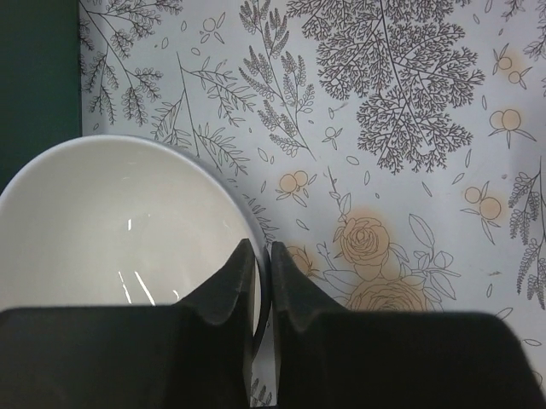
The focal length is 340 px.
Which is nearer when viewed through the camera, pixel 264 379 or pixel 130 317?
pixel 130 317

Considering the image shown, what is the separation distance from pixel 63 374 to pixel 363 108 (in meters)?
0.183

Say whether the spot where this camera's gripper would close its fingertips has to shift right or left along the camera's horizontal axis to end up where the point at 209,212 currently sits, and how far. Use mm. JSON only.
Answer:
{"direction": "left", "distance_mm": 27}

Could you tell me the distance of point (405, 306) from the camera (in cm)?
17.8

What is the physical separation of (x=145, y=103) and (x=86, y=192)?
0.233ft

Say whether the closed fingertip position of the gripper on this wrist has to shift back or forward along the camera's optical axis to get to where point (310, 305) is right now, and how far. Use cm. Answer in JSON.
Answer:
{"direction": "back", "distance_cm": 7.1}

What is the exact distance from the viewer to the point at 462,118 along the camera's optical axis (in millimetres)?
176

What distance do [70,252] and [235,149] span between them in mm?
102

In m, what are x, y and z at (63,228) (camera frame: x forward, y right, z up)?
(0.161, -0.099, -0.010)

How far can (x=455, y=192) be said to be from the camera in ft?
0.577

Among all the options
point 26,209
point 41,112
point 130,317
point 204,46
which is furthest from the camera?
point 204,46

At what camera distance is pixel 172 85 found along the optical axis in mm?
199

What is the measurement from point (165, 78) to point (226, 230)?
4.02 inches

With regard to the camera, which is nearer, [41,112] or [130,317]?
[130,317]

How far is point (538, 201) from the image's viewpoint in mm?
170

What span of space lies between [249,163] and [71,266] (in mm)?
108

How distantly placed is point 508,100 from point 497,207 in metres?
0.057

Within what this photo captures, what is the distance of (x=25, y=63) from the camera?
15.9 cm

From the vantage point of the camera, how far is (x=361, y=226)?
0.597 ft

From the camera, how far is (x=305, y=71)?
0.619 feet

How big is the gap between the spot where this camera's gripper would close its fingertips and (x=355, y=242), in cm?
6.0

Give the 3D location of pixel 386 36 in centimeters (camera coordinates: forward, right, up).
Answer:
(18.3, 6.7, 9.5)

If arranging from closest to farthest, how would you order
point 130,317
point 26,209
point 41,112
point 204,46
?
point 130,317, point 26,209, point 41,112, point 204,46

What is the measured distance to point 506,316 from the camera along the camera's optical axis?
6.72 inches

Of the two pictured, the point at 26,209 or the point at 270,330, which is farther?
the point at 270,330

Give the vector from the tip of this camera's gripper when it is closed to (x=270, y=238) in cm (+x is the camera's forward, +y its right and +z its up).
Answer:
(3.9, 0.4, 0.1)

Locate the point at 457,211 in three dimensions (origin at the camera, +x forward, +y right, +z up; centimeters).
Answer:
(17.5, 10.1, -0.2)
